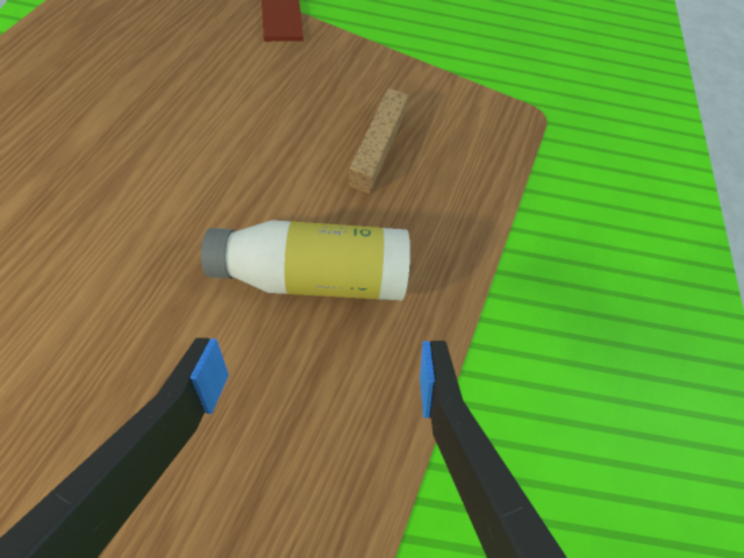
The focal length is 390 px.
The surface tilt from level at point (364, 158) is 0 deg.
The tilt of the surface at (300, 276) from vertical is 38 deg.
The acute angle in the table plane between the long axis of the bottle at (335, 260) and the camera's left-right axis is 2 deg.
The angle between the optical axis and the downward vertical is 22 deg.
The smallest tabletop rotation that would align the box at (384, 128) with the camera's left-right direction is 70 deg.
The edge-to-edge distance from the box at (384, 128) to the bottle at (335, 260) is 4.3 cm.
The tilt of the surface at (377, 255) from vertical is 78 deg.
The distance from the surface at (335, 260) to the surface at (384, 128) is 12.3 cm.
